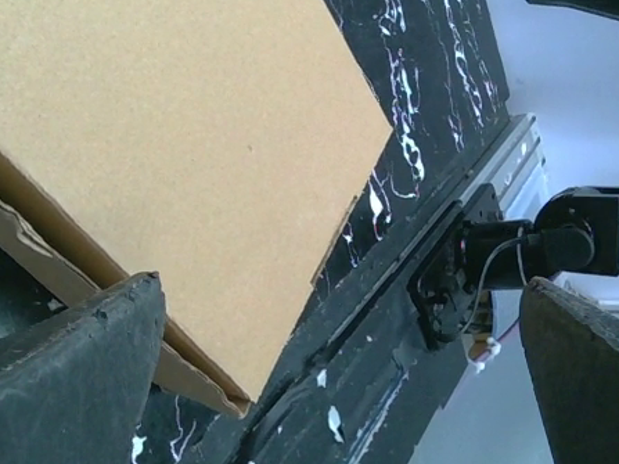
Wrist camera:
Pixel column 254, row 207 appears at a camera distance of 9.9 inches.
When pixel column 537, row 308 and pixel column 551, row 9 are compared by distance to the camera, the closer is pixel column 537, row 308.
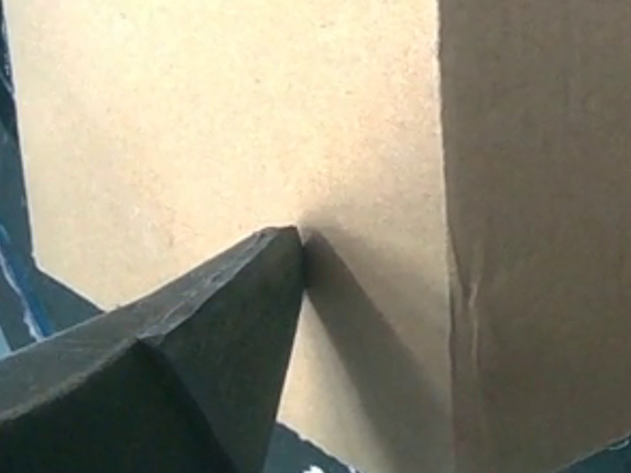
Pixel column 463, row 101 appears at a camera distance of 4.7 inches.
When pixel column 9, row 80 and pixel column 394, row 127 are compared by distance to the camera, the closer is pixel column 394, row 127.
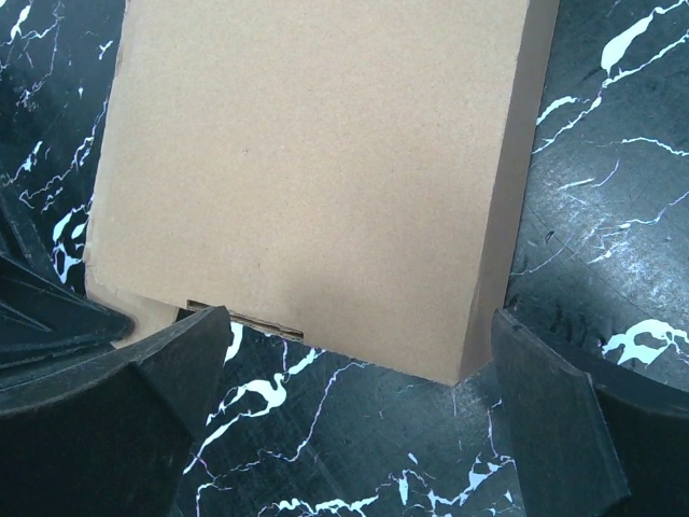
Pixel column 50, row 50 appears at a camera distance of 14.3 inches.
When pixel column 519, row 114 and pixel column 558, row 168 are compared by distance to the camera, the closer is pixel column 519, row 114.
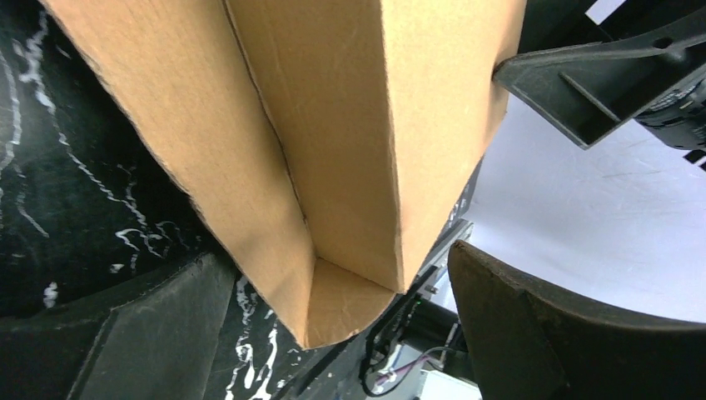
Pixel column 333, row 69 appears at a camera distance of 4.1 inches.
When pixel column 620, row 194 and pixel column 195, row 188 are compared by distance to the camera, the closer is pixel column 195, row 188.
